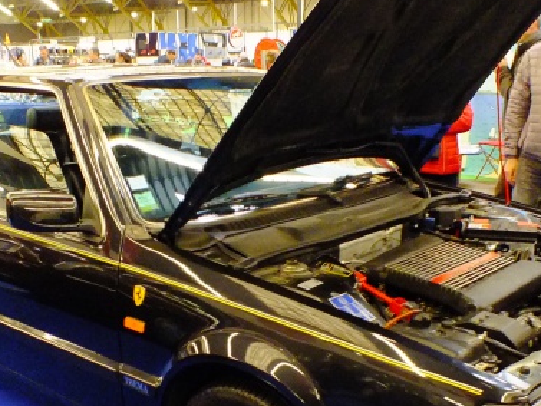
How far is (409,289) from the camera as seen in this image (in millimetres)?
2088

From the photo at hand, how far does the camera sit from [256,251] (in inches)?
84.5

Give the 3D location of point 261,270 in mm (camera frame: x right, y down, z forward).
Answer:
(-28, 216, 2126)

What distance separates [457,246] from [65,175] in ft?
4.83

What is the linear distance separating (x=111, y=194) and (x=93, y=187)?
0.07 meters

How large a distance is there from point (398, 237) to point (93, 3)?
35.3 metres

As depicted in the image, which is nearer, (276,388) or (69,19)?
(276,388)

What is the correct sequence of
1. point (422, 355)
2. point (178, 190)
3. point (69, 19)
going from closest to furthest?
1. point (422, 355)
2. point (178, 190)
3. point (69, 19)

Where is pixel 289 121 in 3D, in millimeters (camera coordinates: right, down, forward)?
(57, -256, 2212)

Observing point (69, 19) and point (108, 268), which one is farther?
point (69, 19)

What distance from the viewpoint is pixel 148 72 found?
2.72 meters

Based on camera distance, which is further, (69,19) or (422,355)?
(69,19)

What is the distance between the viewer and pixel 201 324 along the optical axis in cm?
193

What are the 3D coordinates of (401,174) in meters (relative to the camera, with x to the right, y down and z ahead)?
(0.58, -0.12, 3.09)

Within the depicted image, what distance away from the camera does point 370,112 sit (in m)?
2.67

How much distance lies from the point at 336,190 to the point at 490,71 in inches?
36.1

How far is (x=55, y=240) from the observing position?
2334mm

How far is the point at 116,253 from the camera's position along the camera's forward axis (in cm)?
214

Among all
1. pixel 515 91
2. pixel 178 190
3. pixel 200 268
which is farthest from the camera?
pixel 515 91

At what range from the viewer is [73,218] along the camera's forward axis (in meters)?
2.19

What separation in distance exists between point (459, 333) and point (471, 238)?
93 cm

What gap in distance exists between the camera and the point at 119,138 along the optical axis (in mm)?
2357

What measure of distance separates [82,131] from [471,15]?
147 centimetres
